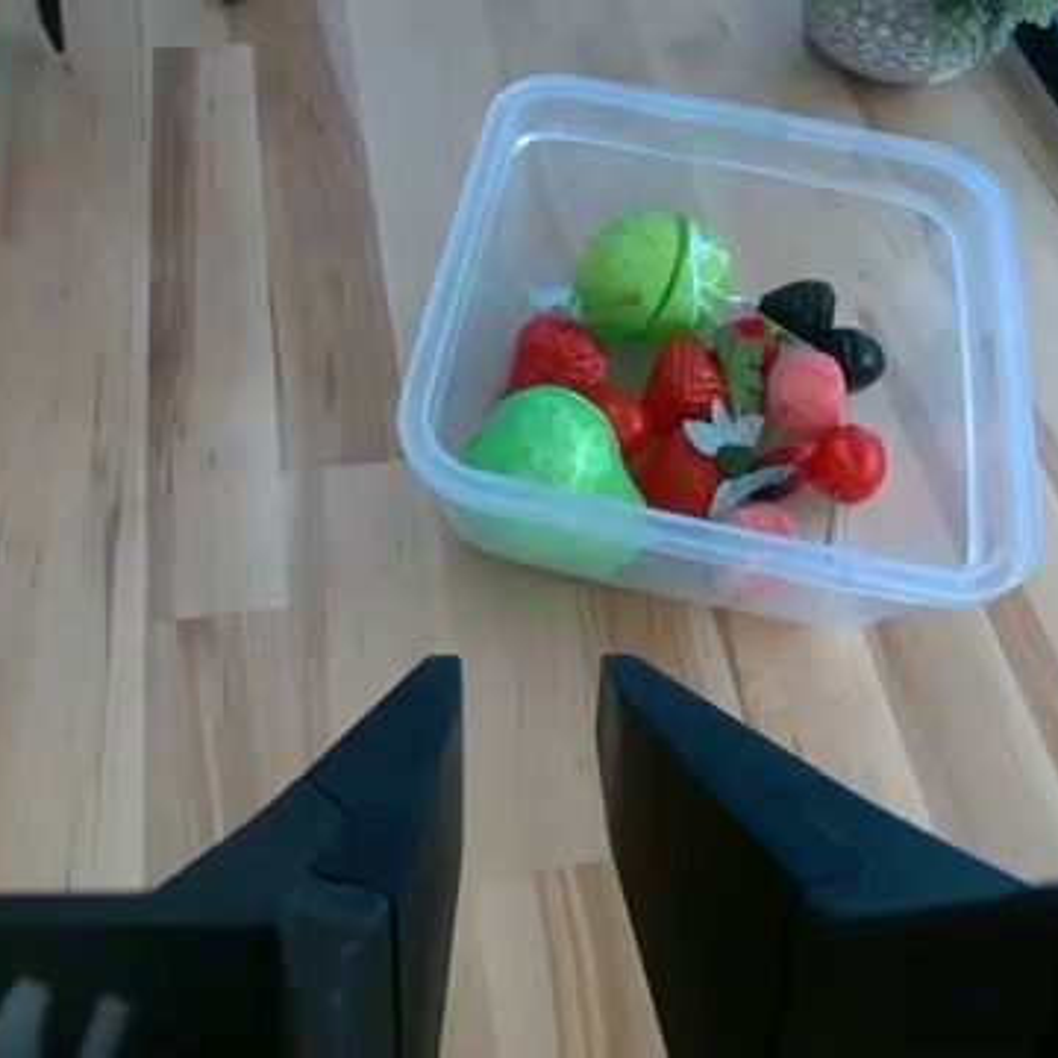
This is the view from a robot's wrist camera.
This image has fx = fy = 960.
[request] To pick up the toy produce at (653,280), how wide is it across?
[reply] Approx. 0.051 metres.
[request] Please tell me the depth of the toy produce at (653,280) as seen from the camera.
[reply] Approx. 0.313 metres.
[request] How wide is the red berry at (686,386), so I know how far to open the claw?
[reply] Approx. 0.025 metres.
